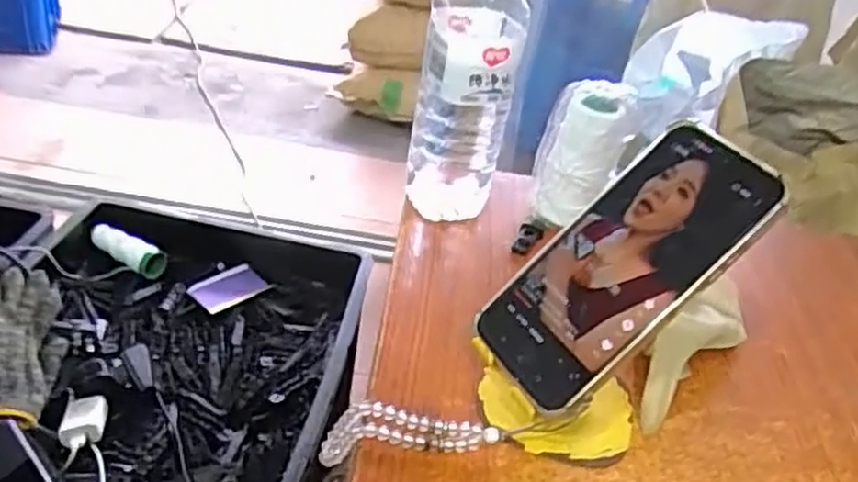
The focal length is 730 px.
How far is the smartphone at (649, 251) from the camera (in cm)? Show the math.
Edge pixels: (511, 377), (747, 155)
Physical size across the line of sight ≈ 17.2 cm
Size in pixels = sqrt((747 - 511)^2 + (377 - 155)^2) = 324 px
Distance from the camera = focal length * physical size / size in pixels = 730 * 17.2 / 324 = 38.8 cm
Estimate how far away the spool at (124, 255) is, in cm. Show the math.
Edge pixels: (91, 229), (165, 271)
Physical size across the line of sight ≈ 11.6 cm
Size in pixels = sqrt((165 - 91)^2 + (271 - 229)^2) = 85 px
Distance from the camera = focal length * physical size / size in pixels = 730 * 11.6 / 85 = 99.6 cm
